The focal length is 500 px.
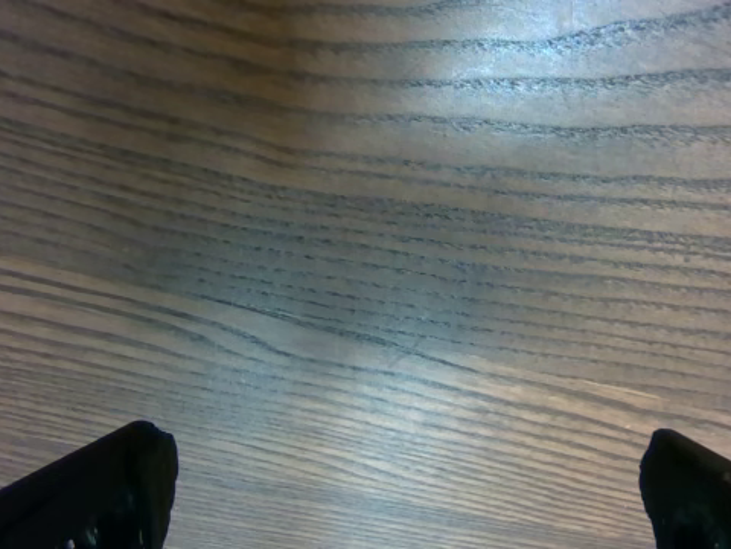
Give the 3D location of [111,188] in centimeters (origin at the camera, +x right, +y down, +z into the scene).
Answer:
(-6.8, -2.3, 13.8)

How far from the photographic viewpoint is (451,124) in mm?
126

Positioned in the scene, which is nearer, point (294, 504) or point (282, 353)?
point (282, 353)

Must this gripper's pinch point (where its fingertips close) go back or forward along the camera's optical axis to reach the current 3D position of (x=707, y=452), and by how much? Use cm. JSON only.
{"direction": "back", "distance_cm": 1.8}

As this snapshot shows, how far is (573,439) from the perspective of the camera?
17.4 centimetres

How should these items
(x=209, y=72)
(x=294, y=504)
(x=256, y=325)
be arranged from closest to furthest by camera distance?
(x=209, y=72)
(x=256, y=325)
(x=294, y=504)

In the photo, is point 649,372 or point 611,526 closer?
point 649,372

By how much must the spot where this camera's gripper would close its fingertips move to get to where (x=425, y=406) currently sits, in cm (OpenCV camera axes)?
(1.4, 1.1, 7.4)

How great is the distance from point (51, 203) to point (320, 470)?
0.123 metres

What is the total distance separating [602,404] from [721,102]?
0.333ft

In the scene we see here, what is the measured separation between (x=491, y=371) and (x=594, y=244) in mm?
53

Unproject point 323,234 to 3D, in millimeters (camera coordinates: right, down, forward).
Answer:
(-12, -11, 142)

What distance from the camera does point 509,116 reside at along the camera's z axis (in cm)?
12.5

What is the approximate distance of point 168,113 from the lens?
12.9cm

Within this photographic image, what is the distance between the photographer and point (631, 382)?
161mm

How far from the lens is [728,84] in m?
0.118

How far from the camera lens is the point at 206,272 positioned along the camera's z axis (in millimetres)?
149

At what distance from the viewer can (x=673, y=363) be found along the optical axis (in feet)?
0.516

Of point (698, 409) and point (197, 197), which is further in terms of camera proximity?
point (698, 409)

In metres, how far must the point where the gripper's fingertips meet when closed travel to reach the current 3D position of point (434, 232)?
0.066

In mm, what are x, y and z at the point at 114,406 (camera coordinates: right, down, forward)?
(-84, 45, 173)

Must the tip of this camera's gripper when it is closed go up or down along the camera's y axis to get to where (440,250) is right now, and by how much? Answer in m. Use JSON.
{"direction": "up", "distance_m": 0.041}

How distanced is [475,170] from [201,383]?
0.111 metres

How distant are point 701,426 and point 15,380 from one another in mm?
237

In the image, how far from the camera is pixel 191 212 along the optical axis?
0.141m

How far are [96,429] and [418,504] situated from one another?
12.0cm

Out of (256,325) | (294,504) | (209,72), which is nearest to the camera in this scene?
(209,72)
